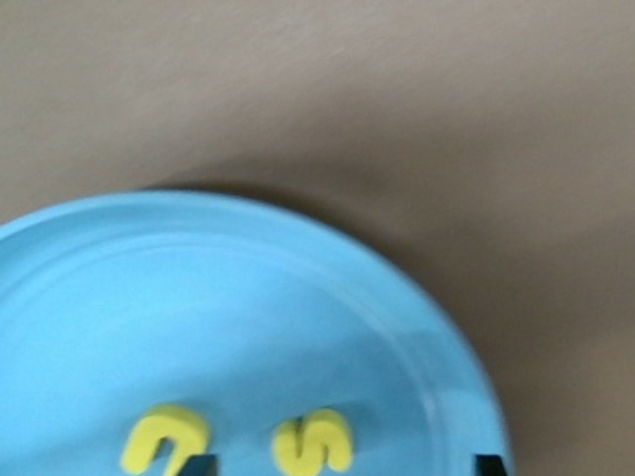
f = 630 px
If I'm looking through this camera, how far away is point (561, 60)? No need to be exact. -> The depth is 7 inches.
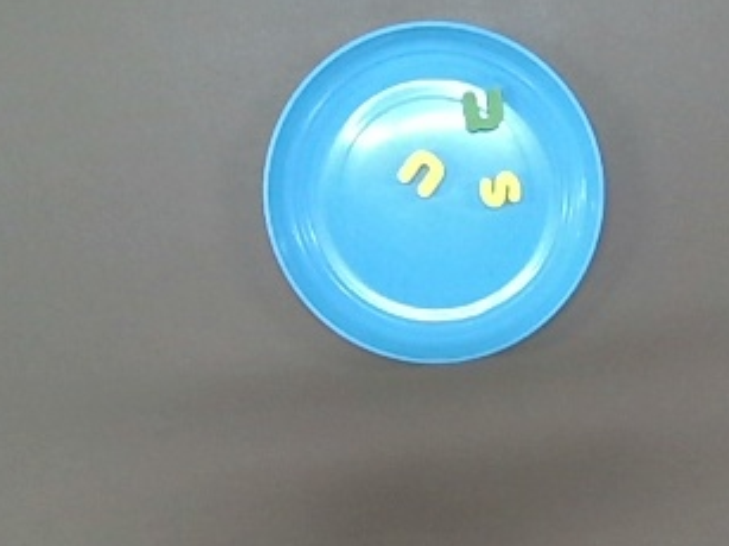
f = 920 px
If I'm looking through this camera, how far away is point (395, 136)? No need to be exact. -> The depth is 22 inches.
